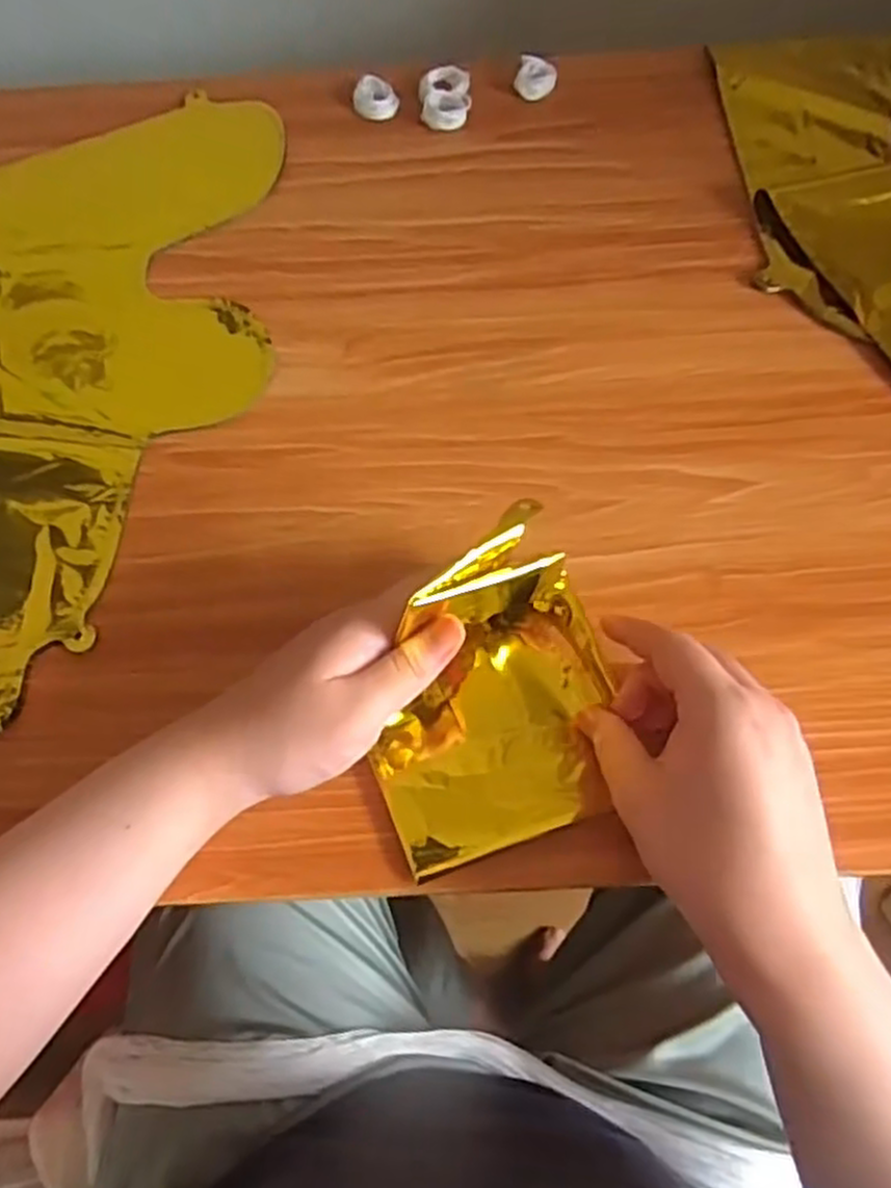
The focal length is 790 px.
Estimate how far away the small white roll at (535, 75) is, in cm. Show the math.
Endpoints: (541, 57), (528, 102)
Physical size: about 3.2 cm
Size in the image = sqrt((541 - 528)^2 + (102 - 57)^2) = 47 px
Depth = focal length * physical size / size in the image = 790 * 3.2 / 47 = 53.8 cm
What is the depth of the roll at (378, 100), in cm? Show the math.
Endpoints: (375, 75), (375, 122)
Physical size: about 3.3 cm
Size in the image = 122 - 75 = 47 px
Depth = focal length * physical size / size in the image = 790 * 3.3 / 47 = 55.5 cm
